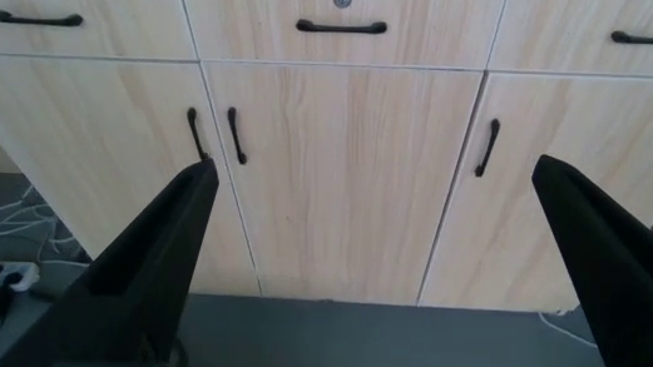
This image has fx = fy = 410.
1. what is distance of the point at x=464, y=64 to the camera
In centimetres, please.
Estimated at 60.7 centimetres.
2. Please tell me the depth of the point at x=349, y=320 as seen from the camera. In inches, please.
I'd say 46.1 inches.
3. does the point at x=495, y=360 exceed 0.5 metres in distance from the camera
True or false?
True
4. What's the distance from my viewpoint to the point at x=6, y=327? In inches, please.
Roughly 49.1 inches.
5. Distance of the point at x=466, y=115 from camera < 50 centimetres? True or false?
False
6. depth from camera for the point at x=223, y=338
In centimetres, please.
116.5 centimetres.
